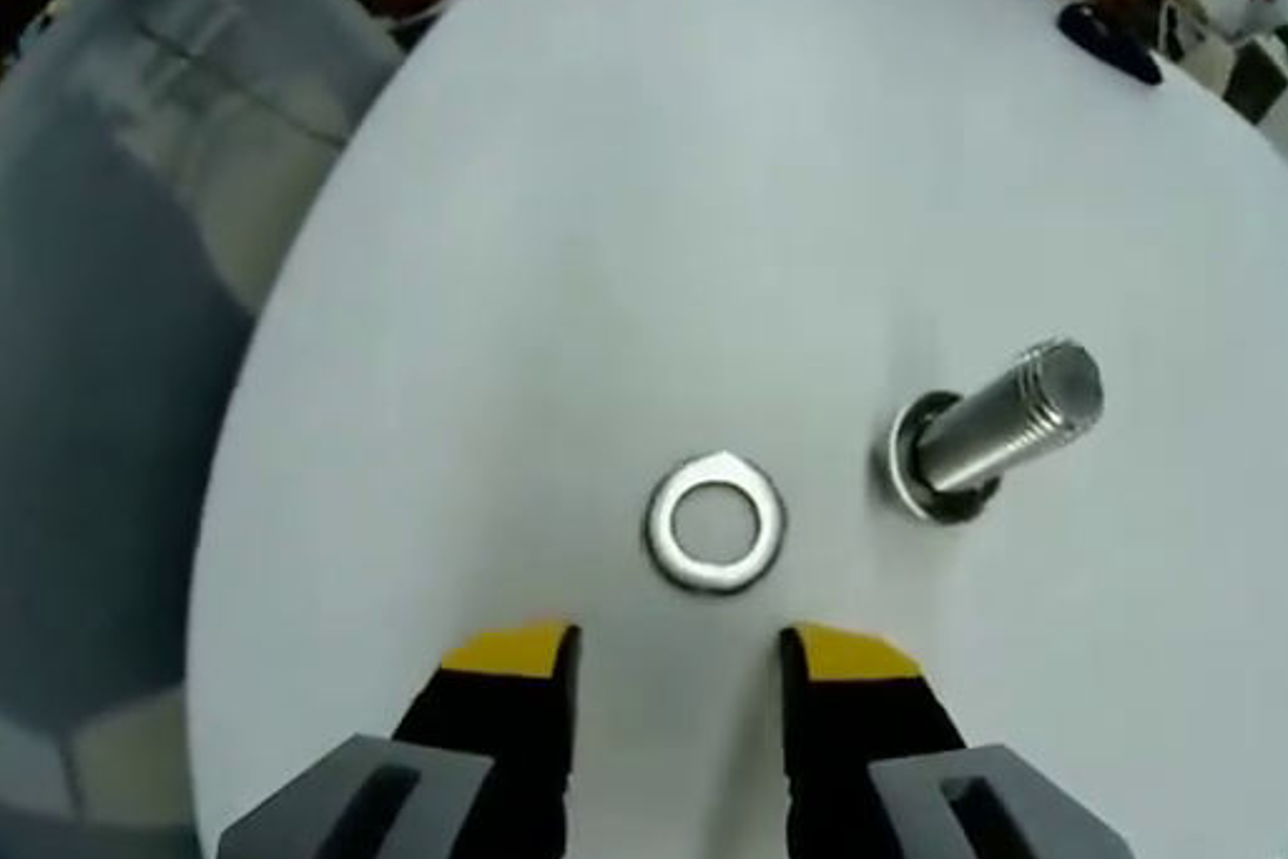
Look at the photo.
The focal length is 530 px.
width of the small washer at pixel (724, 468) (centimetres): 4
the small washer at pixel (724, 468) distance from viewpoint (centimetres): 14
